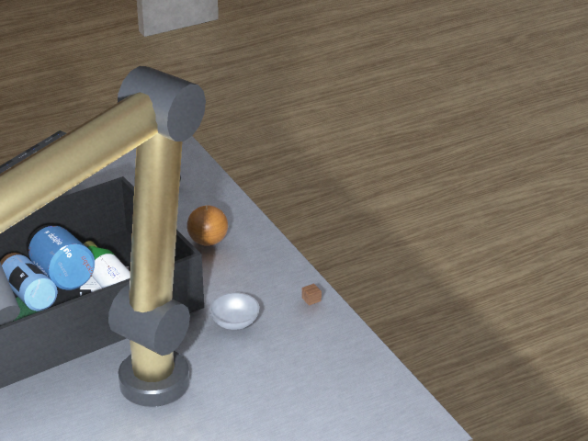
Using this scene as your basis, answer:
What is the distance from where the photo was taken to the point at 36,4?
206.31 inches

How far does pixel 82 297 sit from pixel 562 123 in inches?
104.06

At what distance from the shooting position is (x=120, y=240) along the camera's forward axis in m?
2.53

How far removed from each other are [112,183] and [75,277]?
0.808 ft

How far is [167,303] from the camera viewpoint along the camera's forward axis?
6.824ft

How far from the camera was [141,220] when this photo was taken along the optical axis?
2.01 m

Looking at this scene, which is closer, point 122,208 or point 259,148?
point 122,208

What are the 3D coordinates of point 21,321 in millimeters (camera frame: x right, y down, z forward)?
(-446, 165, 2147)

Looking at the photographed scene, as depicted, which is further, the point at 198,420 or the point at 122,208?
the point at 122,208

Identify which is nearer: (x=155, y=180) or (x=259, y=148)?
(x=155, y=180)

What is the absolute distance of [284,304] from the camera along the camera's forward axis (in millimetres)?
2374

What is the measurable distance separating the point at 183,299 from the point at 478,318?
147.1cm

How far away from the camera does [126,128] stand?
1.87 meters

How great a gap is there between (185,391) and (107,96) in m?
2.60

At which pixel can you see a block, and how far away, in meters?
(311, 294), 2.358 meters

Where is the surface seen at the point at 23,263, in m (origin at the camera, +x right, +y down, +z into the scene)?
(-0.480, 0.076, 2.323)

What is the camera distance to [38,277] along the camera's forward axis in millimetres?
2264

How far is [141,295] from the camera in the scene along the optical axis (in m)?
2.06
